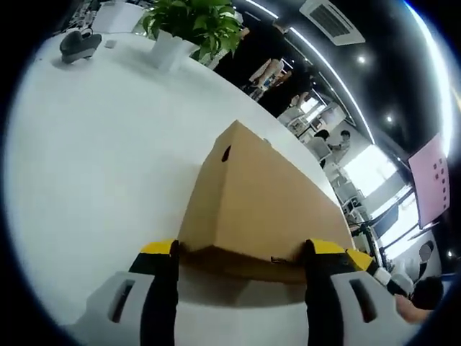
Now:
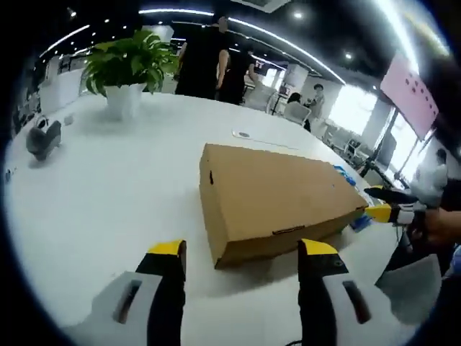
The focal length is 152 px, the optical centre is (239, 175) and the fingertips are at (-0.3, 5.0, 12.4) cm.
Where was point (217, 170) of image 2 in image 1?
[236, 150]
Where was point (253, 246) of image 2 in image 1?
[237, 261]
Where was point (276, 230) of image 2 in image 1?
[272, 255]
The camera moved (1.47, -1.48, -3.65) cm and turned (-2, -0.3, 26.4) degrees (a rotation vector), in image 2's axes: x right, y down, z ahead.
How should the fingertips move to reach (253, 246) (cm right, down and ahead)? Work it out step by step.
Same point in image 1: (237, 261)
Lens distortion: too large to triangulate
Depth by eye ≈ 13.5 cm
Right of the camera ≈ 1.4 cm
Down from the camera ≈ 6.8 cm
From the fingertips = (right, down, depth) - fingertips = (1.4, 6.8, 13.5) - (-0.3, 5.0, 12.4) = (1.7, 1.8, 1.1) cm
Would closing now pinch that exact spot? maybe
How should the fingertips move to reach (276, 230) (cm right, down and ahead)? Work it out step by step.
Same point in image 1: (272, 255)
Lens distortion: too large to triangulate
Depth by eye ≈ 13.3 cm
Right of the camera ≈ 3.4 cm
Down from the camera ≈ 5.1 cm
From the fingertips = (right, down, depth) - fingertips = (3.4, 5.1, 13.3) - (-0.3, 5.0, 12.4) = (3.7, 0.1, 0.9) cm
Would closing now pinch that exact spot? maybe
